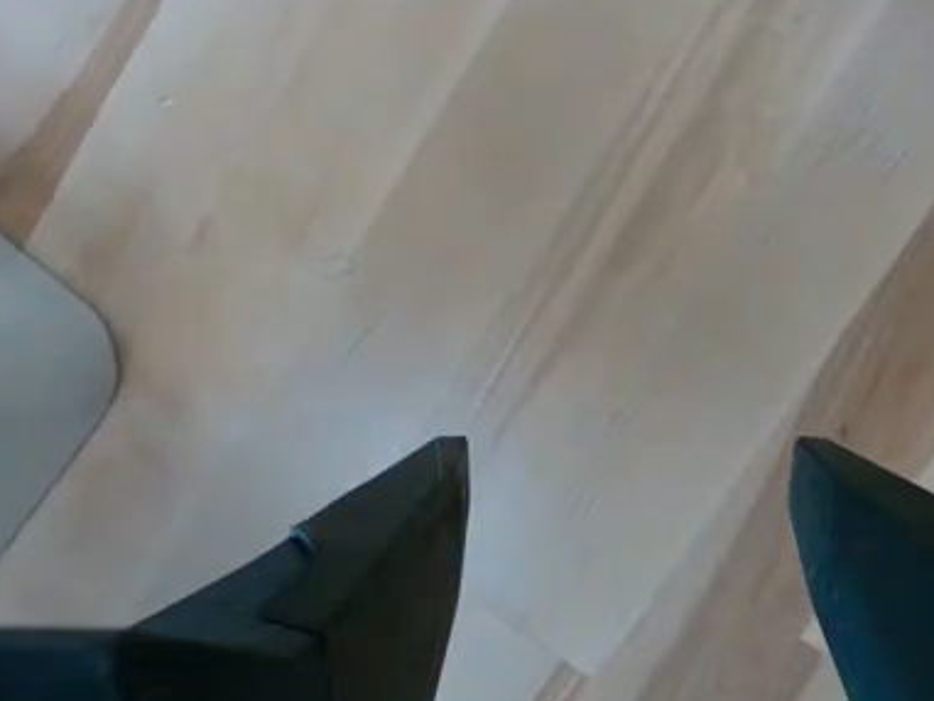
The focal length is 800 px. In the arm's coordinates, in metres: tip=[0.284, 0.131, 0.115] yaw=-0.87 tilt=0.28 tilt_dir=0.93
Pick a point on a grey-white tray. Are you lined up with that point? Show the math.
Grey-white tray: pixel (25, 334)
Where the gripper would land: (634, 372)
Gap right in the picture ≈ -0.161 m
Gap up in the picture ≈ 0.014 m
Picture right, in the arm's axes = (cos(yaw), sin(yaw)) = (cos(-0.87), sin(-0.87)) = (0.645, -0.764)
Picture up, in the arm's axes = (-sin(yaw), cos(yaw)) = (0.764, 0.645)
Move = gap right × picture right + gap up × picture up = -0.161 × (0.645, -0.764) + 0.014 × (0.764, 0.645) = (-0.093, 0.132) m
Goal = tip + move = (0.284, 0.131) + (-0.093, 0.132) = (0.191, 0.263) m
Length of the move = √((-0.093)² + 0.132²) = 0.161 m
Lined up (within 0.02 m)? 0.161 ≥ 0.02, so no
